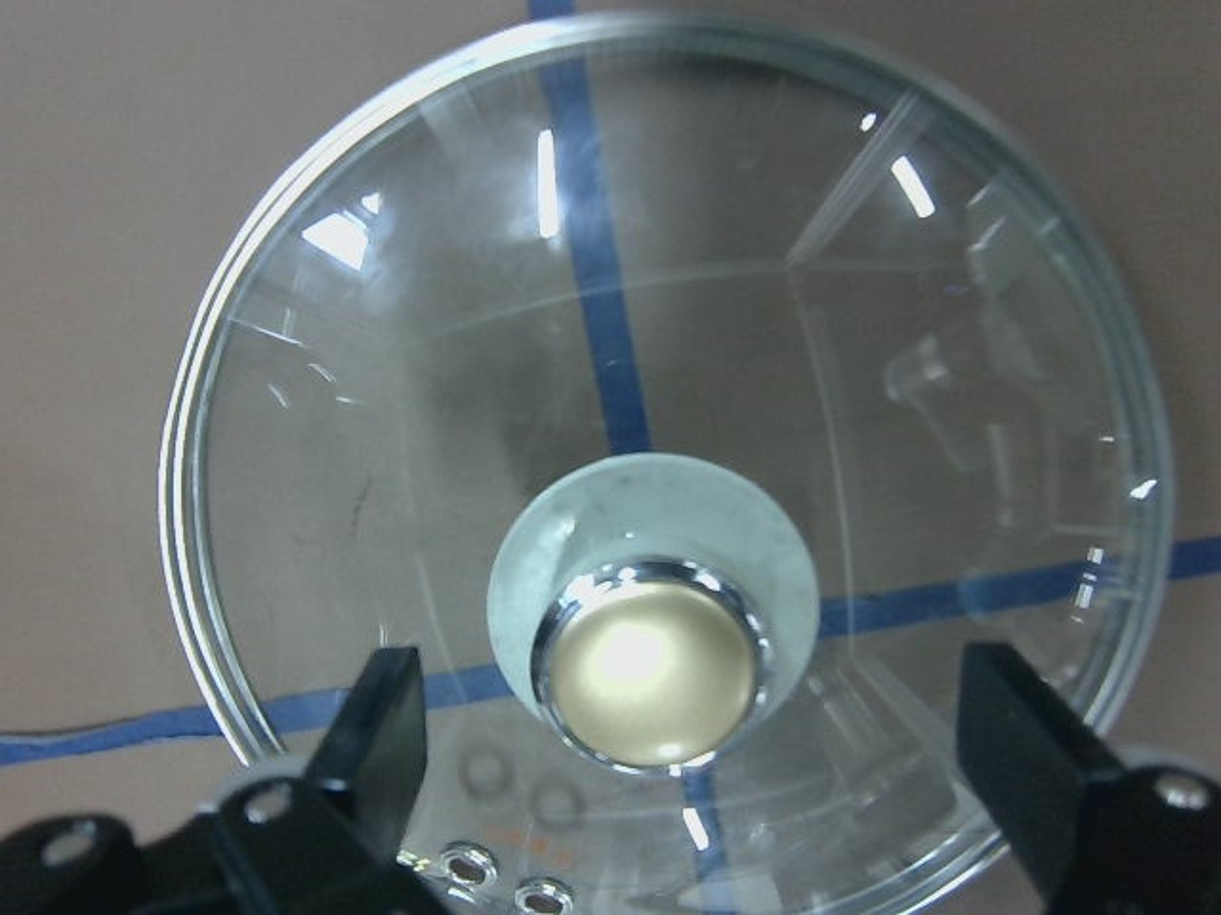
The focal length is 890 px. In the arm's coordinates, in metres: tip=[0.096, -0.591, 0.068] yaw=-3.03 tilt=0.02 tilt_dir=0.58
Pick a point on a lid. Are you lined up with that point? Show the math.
Lid: pixel (693, 319)
Spot straight below the gripper: (690, 670)
Error right in the picture ≈ 0.002 m
Error up in the picture ≈ 0.058 m
Picture right, in the arm's axes = (cos(yaw), sin(yaw)) = (cos(-3.03), sin(-3.03)) = (-0.994, -0.111)
Picture up, in the arm's axes = (-sin(yaw), cos(yaw)) = (0.111, -0.994)
Move = error right × picture right + error up × picture up = 0.002 × (-0.994, -0.111) + 0.058 × (0.111, -0.994) = (0.004, -0.058) m
Goal = tip + move = (0.096, -0.591) + (0.004, -0.058) = (0.100, -0.649) m
Length of the move = √(0.004² + (-0.058)²) = 0.058 m
Lined up (within 0.02 m)? 0.058 ≥ 0.02, so no
